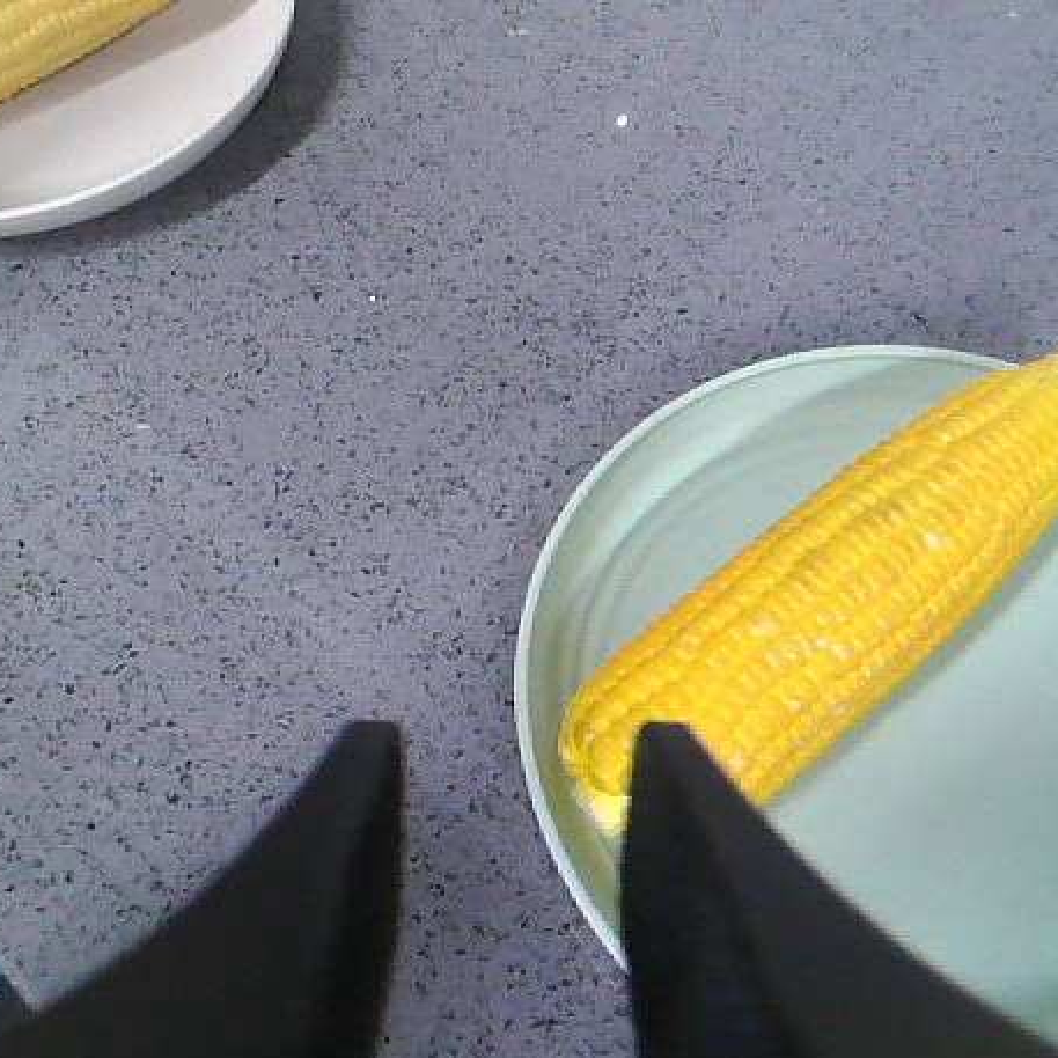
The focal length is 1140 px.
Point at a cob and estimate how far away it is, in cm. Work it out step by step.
Pixel: (823, 614)
Edge pixels: (801, 505), (927, 654)
Span in the image = sqrt((927 - 801)^2 + (654 - 505)^2) = 195 px
True span: about 4.5 cm
Depth = focal length * true span / span in the image = 1140 * 4.5 / 195 = 26.3 cm
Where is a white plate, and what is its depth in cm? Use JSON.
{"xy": [1042, 816], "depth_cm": 27.9}
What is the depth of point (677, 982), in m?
0.092
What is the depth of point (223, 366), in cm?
35.4
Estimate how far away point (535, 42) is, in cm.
41.6
